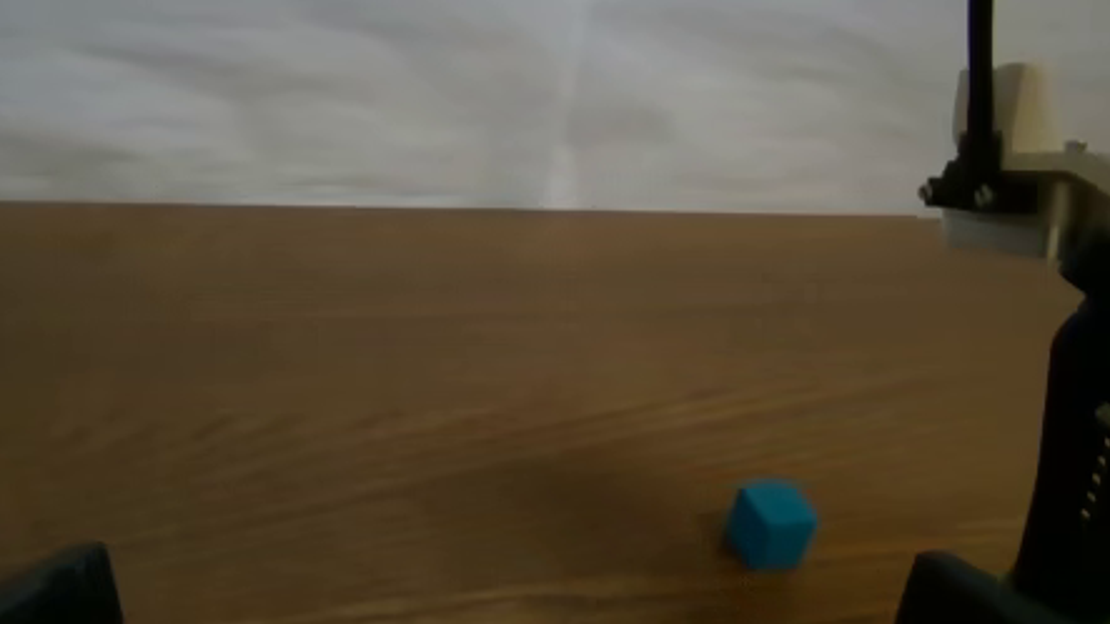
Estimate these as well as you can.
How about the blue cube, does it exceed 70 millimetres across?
No
